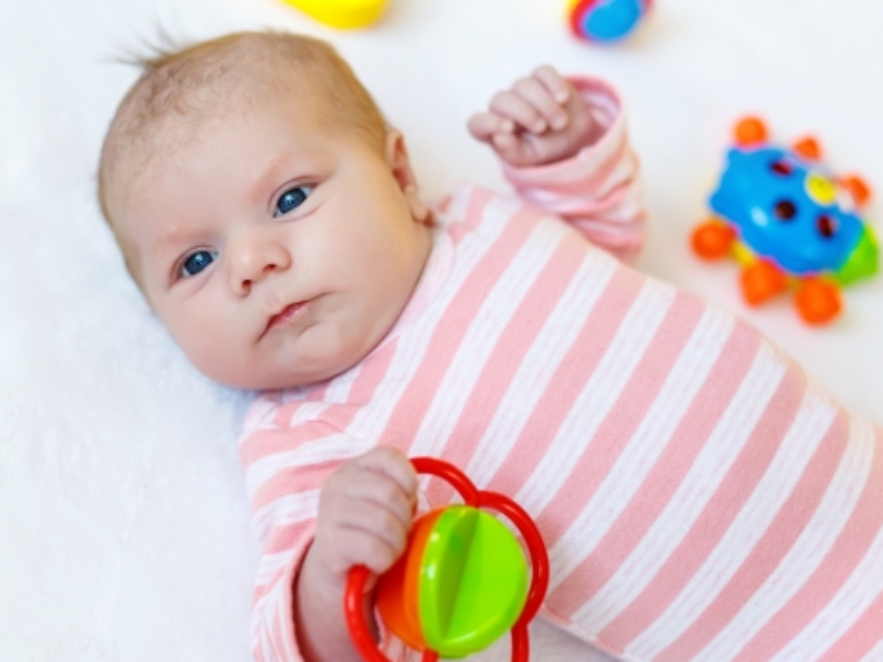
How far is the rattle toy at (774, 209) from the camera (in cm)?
116.6
